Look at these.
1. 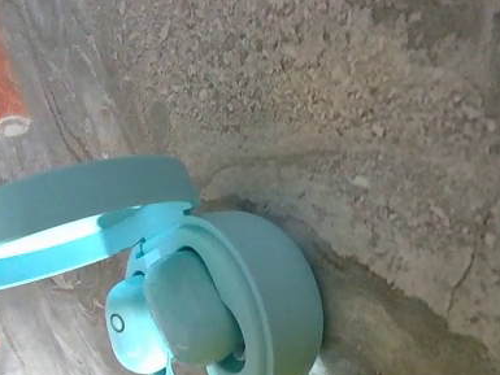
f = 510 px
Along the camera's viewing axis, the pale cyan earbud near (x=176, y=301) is 8.7 centimeters out.
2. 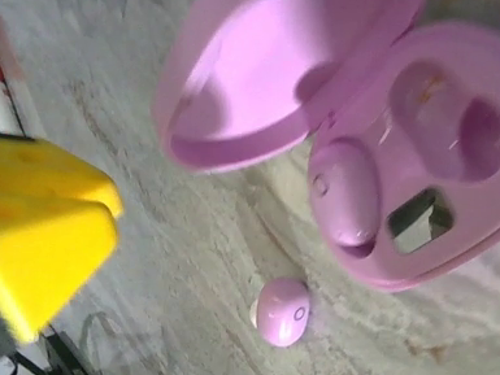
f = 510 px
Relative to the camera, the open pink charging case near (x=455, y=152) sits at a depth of 8.6 centimeters.
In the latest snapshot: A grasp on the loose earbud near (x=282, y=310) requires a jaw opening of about 1.6 centimeters.
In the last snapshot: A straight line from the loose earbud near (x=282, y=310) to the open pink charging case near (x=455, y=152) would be 8.0 centimeters long.
